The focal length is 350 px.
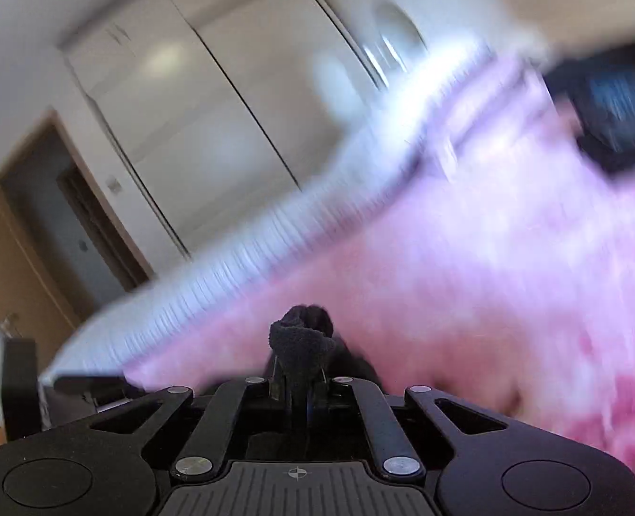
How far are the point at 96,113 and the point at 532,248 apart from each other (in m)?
2.15

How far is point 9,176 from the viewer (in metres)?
1.75

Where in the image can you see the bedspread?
(487,282)

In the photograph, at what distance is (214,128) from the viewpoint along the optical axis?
1.75m

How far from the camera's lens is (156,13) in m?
1.46

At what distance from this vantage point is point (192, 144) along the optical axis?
1758 mm

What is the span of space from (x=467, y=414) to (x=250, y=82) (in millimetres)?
1912

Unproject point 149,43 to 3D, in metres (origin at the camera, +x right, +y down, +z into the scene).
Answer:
(-0.895, -1.190, 1.515)

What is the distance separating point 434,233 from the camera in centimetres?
23.1

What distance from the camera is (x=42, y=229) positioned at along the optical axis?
77.64 inches

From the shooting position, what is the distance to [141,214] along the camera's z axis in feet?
6.05

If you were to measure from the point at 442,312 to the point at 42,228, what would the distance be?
2.71m

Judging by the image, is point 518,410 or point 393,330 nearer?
point 518,410

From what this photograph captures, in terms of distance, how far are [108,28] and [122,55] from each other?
25.9 cm

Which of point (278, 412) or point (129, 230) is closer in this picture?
point (278, 412)

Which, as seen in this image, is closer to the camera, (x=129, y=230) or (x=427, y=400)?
(x=427, y=400)

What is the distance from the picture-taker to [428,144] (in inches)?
12.66

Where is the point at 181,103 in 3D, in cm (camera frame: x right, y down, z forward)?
(-71.1, -83.8, 166.4)

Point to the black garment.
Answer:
(301, 337)
